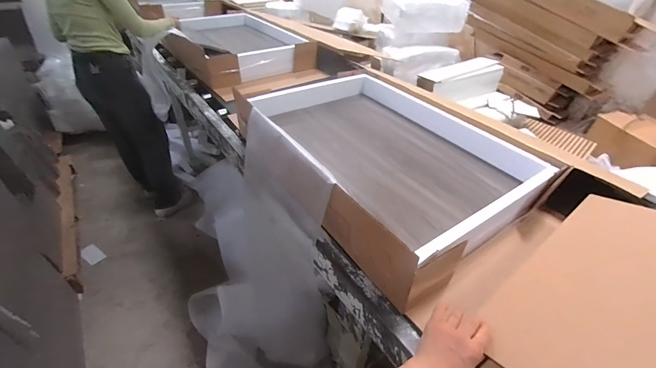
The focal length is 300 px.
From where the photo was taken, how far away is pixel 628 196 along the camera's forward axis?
776 mm

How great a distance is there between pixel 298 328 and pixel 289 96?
0.95m

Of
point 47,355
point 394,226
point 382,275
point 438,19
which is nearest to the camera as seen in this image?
point 382,275

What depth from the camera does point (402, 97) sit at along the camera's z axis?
3.879 feet

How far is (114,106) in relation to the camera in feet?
4.98

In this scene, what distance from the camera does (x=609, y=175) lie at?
1.20m

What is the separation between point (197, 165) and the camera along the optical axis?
2.20 metres

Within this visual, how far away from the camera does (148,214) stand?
1789 millimetres

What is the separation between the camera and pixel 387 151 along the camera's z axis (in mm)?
1014

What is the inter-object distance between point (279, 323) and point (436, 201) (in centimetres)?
84.4

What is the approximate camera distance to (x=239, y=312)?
1253 mm

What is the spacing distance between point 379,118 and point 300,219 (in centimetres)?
57.0

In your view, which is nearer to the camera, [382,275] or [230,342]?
[382,275]

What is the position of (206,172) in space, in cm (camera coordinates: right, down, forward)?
(-88.7, -8.5, 222.0)

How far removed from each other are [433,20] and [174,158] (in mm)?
2232

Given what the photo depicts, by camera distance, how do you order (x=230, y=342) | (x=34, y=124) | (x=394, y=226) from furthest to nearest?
(x=34, y=124), (x=230, y=342), (x=394, y=226)

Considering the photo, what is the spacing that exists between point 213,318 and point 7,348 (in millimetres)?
636

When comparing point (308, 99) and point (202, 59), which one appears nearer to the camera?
point (308, 99)

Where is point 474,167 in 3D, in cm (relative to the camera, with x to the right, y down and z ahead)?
(46.3, -5.1, 96.0)

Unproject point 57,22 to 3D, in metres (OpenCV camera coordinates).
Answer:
(-1.204, -0.721, 1.354)

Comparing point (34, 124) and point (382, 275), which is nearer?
point (382, 275)

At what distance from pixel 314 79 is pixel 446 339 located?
1473 millimetres

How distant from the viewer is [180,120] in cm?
194.3
